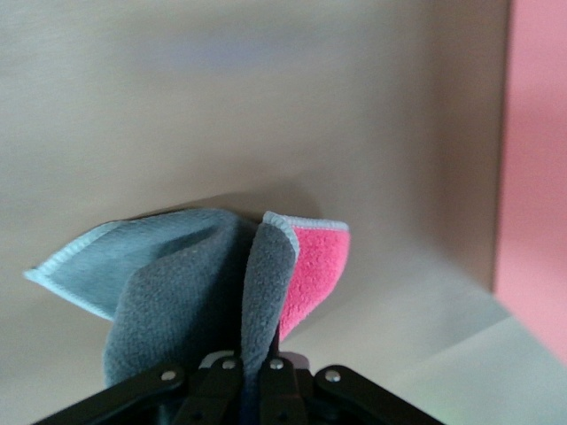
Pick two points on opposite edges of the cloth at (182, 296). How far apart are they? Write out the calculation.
Actual span ≈ 14.3 cm
Opposite edges: (37, 267), (300, 320)
Span in pixels = √((300 - 37)² + (320 - 267)²) = 268 px
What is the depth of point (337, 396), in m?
0.100
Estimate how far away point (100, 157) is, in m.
0.165
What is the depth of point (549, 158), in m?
0.203
